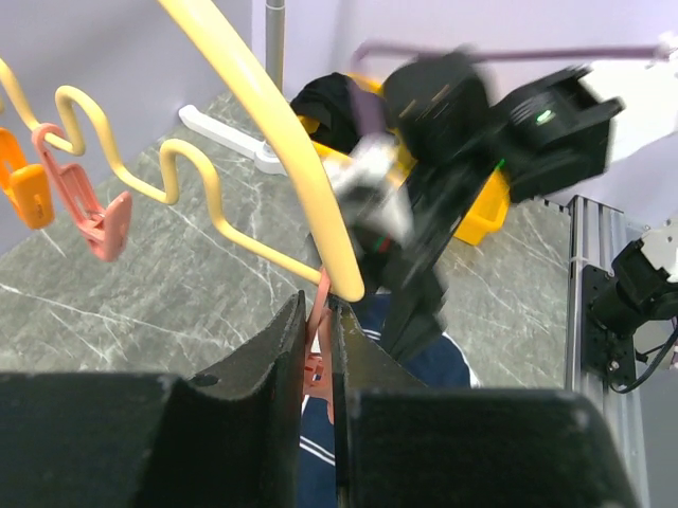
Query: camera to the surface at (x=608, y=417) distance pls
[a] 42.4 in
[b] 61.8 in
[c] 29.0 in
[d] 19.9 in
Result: d
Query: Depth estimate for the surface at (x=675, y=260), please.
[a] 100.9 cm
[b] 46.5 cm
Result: b
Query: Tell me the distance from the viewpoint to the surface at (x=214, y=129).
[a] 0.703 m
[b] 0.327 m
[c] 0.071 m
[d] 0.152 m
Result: a
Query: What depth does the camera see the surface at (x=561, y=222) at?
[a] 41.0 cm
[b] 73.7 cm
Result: b
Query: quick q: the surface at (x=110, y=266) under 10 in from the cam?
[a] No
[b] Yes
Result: a
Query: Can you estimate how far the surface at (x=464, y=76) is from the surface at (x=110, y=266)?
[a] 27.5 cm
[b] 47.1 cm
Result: b
